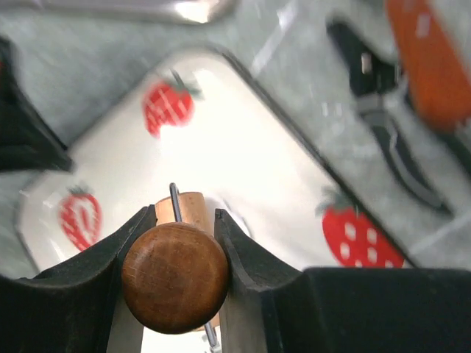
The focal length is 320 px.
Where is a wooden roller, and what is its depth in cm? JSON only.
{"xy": [444, 91], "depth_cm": 15.8}
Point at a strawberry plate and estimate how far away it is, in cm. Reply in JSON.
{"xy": [198, 132], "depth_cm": 28.8}
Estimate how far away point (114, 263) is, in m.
0.084
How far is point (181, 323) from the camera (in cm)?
8.3
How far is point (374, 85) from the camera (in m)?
0.248
